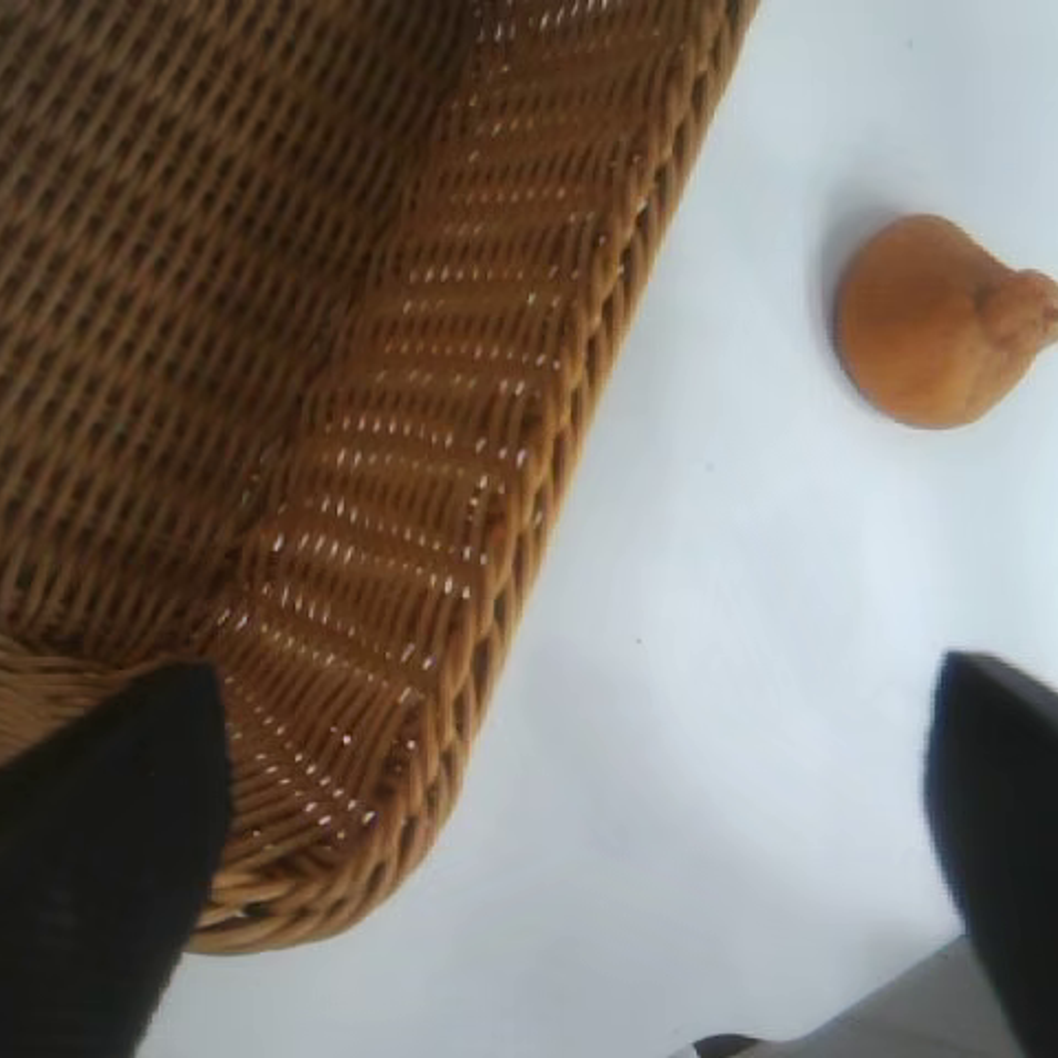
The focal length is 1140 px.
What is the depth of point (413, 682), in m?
0.235
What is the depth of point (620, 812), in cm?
38.6
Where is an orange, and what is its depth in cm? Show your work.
Position in the image: (942, 322)
Endpoints: (838, 274), (1023, 376)
Size in the image = √((1023 - 838)² + (376 - 274)²) = 211 px
True size ≈ 8.1 cm
Distance = focal length × true size / size in the image = 1140 × 8.1 / 211 = 43.8 cm
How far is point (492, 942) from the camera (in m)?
0.355
